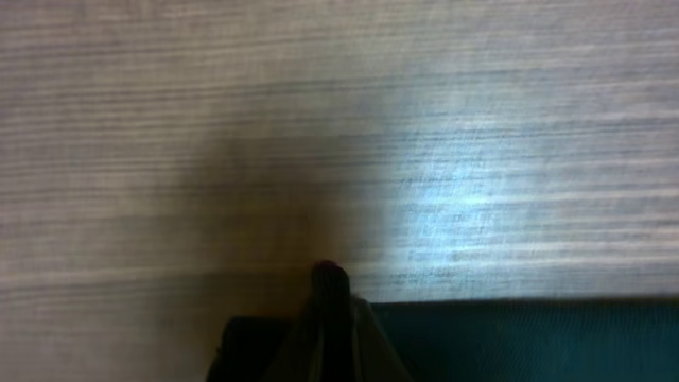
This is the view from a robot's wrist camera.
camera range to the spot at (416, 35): 4.2 inches.
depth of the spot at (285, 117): 4.2 inches.
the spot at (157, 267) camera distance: 4.2 inches.
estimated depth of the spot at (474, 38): 4.2 inches.
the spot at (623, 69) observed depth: 4.1 inches.
